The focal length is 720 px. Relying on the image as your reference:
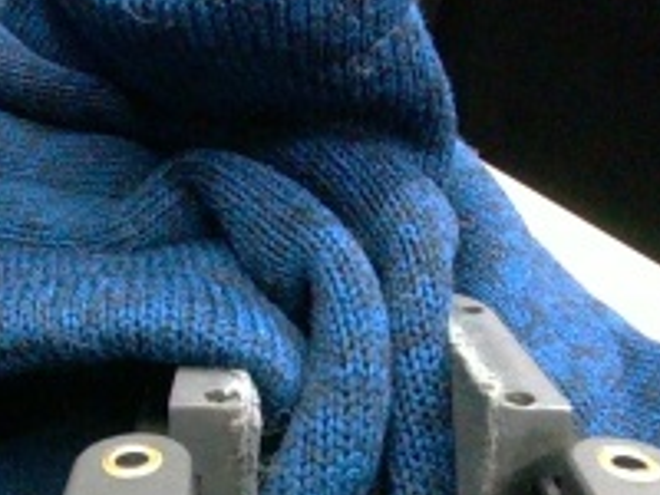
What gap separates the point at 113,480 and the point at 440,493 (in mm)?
39

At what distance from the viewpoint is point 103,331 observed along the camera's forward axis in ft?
0.26

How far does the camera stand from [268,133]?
0.338 ft

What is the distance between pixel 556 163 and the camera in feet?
5.17

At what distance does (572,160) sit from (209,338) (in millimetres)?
1559

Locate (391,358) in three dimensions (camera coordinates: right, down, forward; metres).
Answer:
(0.007, 0.014, 0.090)

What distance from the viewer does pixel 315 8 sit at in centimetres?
8.9

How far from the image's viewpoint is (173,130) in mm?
104

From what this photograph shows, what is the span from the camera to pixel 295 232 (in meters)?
0.09

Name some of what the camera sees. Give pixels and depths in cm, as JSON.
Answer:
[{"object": "bunched scarf", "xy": [120, 239], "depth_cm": 9.2}]

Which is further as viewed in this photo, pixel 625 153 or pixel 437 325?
pixel 625 153

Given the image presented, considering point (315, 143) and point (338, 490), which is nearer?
point (338, 490)

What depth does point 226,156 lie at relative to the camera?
96 millimetres

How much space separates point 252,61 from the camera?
0.301ft

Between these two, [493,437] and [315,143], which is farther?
[315,143]

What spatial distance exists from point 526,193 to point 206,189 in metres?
0.68

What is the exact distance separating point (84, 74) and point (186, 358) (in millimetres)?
45

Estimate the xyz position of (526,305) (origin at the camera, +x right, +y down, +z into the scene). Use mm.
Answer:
(31, 9, 117)
